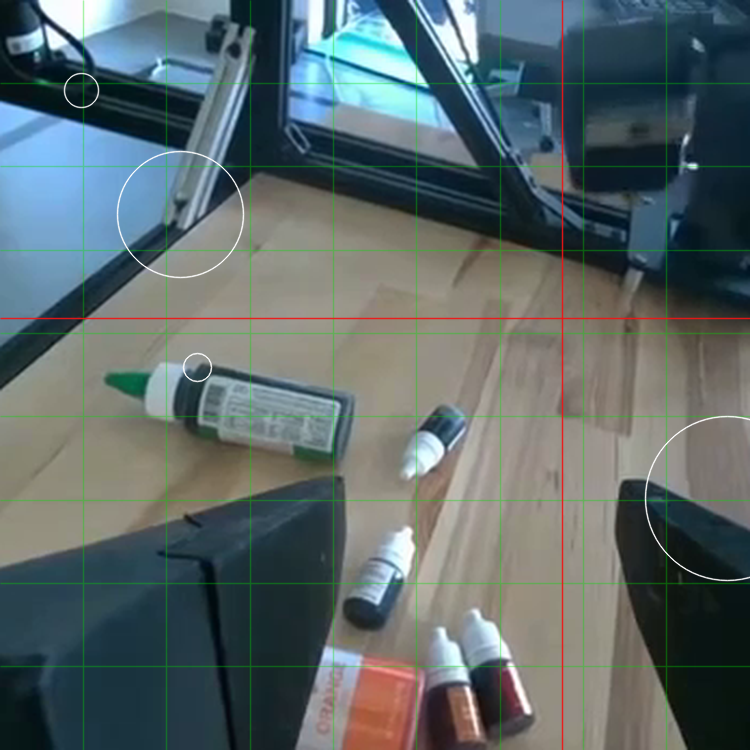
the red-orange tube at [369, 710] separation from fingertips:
15 cm.
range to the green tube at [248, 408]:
32 cm.
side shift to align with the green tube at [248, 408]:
9 cm to the left.
